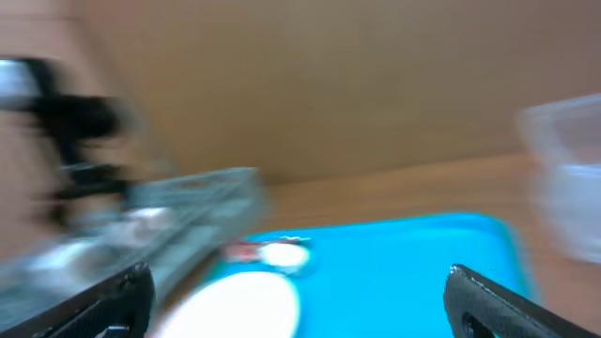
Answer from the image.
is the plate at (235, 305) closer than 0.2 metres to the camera no
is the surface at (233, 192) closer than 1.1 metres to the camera yes
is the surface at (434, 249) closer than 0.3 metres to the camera no
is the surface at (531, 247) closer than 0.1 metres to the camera no
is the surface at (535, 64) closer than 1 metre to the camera yes
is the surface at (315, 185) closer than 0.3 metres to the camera no
